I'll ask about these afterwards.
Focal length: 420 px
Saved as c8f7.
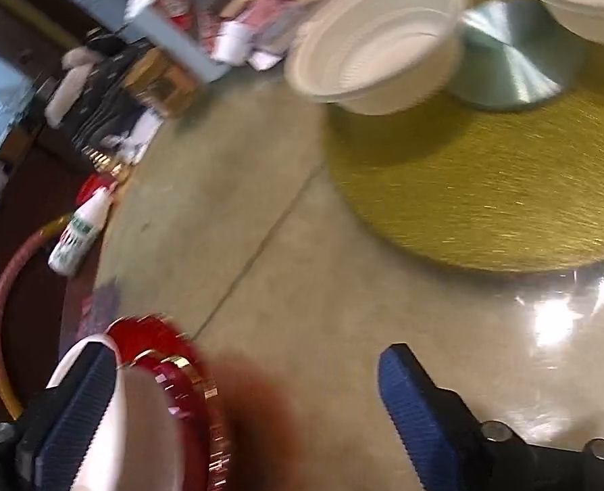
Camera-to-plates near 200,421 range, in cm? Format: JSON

{"answer_cm": 19.7}

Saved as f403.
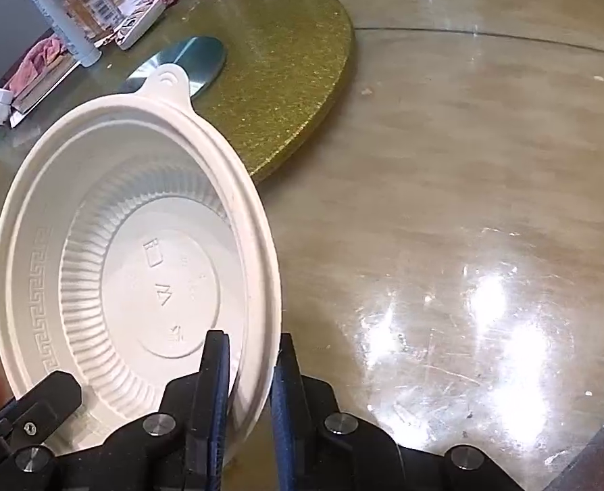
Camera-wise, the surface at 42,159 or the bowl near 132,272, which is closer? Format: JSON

{"answer": "surface at 42,159"}

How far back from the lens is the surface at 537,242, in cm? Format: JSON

{"answer_cm": 18.5}

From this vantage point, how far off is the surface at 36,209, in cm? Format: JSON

{"answer_cm": 16.0}

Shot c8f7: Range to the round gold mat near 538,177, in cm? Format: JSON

{"answer_cm": 20.4}

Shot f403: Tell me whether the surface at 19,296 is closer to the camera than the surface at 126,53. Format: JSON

{"answer": true}

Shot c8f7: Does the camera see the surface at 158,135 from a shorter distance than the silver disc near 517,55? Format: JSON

{"answer": false}

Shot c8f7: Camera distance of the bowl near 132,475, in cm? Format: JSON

{"answer_cm": 15.6}

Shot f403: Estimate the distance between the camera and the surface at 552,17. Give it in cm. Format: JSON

{"answer_cm": 25.4}

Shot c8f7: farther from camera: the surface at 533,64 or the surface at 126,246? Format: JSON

{"answer": "surface at 126,246"}

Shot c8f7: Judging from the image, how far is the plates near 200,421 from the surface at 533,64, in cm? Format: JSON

{"answer_cm": 29.5}

